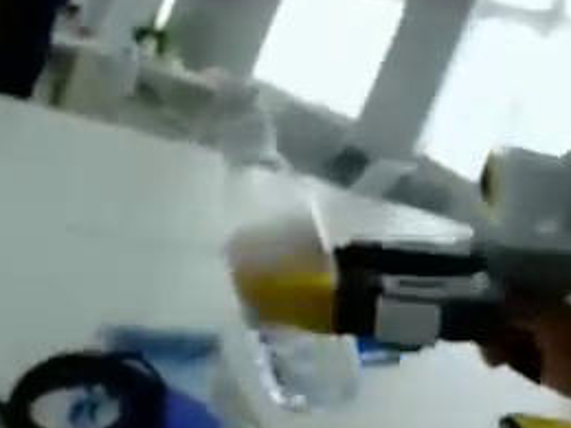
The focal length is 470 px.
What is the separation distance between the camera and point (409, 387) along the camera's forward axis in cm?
48.7

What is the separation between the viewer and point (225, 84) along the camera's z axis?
2778mm

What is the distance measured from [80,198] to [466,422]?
21.86 inches

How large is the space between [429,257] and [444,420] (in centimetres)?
27.1

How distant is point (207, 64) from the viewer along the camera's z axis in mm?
5587

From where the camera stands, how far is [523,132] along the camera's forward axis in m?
2.438

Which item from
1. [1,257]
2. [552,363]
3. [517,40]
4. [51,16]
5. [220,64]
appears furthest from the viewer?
[220,64]

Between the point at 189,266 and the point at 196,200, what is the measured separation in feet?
0.824

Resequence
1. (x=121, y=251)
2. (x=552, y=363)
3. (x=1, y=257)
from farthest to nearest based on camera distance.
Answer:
1. (x=121, y=251)
2. (x=1, y=257)
3. (x=552, y=363)

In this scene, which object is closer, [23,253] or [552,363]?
[552,363]

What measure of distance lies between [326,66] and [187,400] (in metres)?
3.881

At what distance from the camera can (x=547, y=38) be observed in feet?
7.667

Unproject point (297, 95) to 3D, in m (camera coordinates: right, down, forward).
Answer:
(0.119, -1.074, 4.145)

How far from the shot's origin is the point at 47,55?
239.5 cm

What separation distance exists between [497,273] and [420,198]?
2872mm

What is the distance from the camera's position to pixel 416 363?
0.552m

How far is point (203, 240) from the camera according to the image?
633mm

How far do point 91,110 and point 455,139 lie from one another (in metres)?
2.428

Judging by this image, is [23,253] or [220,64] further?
[220,64]

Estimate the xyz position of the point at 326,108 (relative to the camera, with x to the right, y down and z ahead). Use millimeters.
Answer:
(347, -879, 3830)

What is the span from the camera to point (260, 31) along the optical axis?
480.1 centimetres

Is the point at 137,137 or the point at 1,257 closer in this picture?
the point at 1,257

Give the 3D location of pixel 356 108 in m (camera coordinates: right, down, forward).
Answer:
(0.561, -0.817, 3.543)
